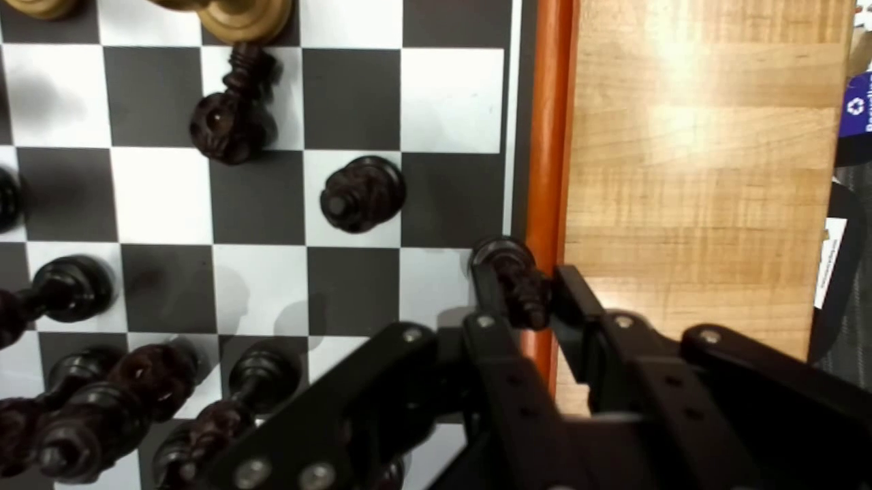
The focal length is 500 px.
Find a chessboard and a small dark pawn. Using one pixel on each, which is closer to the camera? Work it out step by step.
Chessboard: pixel (404, 84), depth ≈ 19.7 cm
Small dark pawn: pixel (364, 189), depth ≈ 15.3 cm
Comparison: 15.3 < 19.7
Closer to the camera: small dark pawn
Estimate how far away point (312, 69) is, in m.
0.197
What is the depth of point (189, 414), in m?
0.224
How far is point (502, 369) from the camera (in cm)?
9.9
